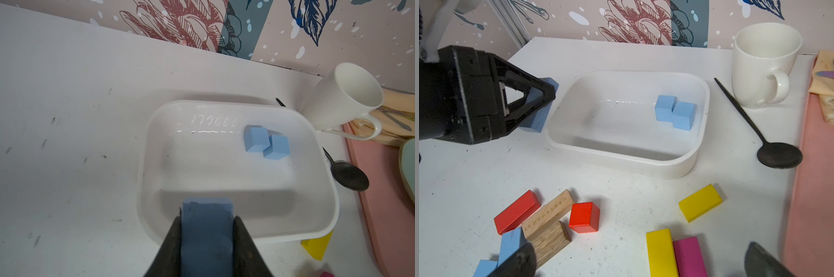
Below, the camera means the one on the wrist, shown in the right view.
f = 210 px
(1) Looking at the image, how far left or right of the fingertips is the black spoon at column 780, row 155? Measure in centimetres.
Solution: Measured left/right from the fingertips, the black spoon at column 780, row 155 sits 18.0 cm to the right.
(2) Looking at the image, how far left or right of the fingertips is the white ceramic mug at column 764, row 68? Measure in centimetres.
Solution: Measured left/right from the fingertips, the white ceramic mug at column 764, row 68 sits 16.0 cm to the right.
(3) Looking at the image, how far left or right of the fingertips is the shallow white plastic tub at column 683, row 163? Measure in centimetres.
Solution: Measured left/right from the fingertips, the shallow white plastic tub at column 683, row 163 sits 5.0 cm to the right.
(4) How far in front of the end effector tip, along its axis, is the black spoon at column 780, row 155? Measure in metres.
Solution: Along the tool axis, the black spoon at column 780, row 155 sits beyond the tool tip by 0.173 m.
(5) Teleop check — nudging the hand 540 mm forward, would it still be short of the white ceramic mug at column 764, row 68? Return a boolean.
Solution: False
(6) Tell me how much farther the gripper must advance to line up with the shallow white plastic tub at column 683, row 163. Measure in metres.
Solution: Moving straight along its axis, the tool tip reaches the level of the shallow white plastic tub at column 683, row 163 after 0.150 m.
